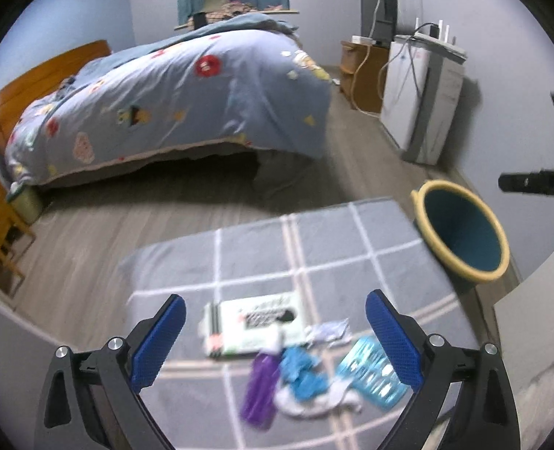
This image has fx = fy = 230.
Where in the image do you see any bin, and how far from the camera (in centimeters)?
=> (463,232), 44.0 centimetres
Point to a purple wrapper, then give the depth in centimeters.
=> (260,387), 20.2 centimetres
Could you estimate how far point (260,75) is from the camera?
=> 51.4 centimetres from the camera.
